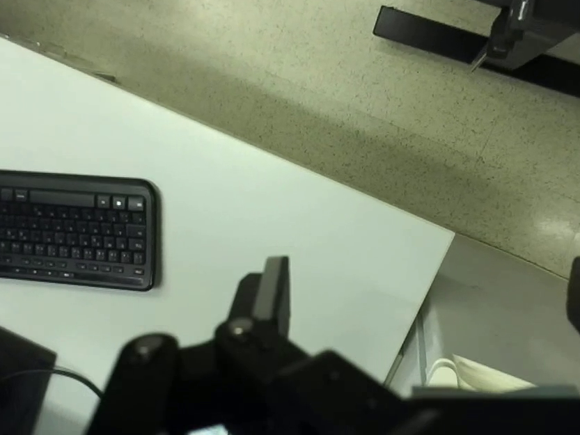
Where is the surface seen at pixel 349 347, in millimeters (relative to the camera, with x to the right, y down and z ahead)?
(89, 192, 745)

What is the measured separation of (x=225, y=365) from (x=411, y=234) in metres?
0.610

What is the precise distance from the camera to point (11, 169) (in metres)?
0.832

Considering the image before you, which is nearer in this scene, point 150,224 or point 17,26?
point 150,224

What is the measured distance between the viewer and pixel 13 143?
824mm

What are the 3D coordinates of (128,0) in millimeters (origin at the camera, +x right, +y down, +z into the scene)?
(-479, -651, 1586)

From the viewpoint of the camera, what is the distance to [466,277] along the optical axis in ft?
3.213

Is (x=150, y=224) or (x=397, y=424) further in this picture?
(x=150, y=224)

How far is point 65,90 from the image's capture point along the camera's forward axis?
78.6 centimetres

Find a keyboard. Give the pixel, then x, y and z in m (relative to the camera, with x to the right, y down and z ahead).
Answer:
[28, 227], at (-0.400, 0.015, 0.825)

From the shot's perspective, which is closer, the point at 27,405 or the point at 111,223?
the point at 111,223

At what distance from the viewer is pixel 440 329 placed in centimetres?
65.8

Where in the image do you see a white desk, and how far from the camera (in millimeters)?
(306,191), 720 millimeters

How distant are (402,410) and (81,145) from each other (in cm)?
79.7

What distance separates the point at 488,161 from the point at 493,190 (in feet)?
0.271

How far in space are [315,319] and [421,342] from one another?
158mm

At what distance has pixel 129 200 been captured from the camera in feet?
2.544

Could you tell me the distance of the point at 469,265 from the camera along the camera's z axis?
42.78 inches

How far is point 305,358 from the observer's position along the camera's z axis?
0.098 meters
